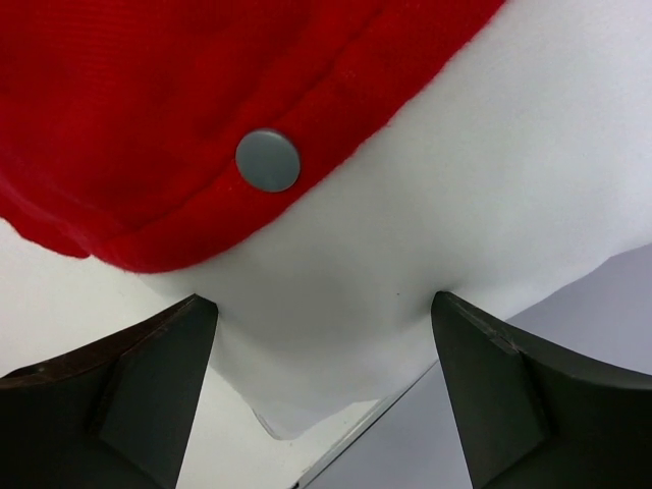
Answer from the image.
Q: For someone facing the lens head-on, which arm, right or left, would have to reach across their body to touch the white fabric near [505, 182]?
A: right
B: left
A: A
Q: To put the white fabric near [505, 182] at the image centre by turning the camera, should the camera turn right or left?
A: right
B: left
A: A
